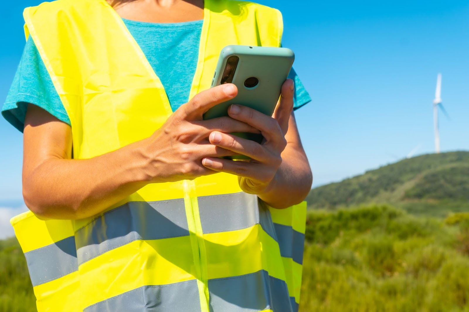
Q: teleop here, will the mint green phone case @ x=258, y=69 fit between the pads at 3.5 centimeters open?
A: no
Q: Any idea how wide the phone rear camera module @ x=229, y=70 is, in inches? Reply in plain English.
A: The estimated width of the phone rear camera module @ x=229, y=70 is 0.5 inches.
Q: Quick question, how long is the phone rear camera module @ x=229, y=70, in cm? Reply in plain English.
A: From one end to the other, the phone rear camera module @ x=229, y=70 is roughly 3.5 centimeters.
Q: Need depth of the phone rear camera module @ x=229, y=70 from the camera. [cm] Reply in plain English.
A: The camera is separated from the phone rear camera module @ x=229, y=70 by 73.7 centimeters.
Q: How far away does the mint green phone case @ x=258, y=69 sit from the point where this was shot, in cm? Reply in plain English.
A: Measured from the camera, the mint green phone case @ x=258, y=69 is 74.4 centimeters away.
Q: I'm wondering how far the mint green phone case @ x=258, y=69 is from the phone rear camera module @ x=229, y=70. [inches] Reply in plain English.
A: A string stretched from the phone rear camera module @ x=229, y=70 to the mint green phone case @ x=258, y=69 would measure 1.3 inches.
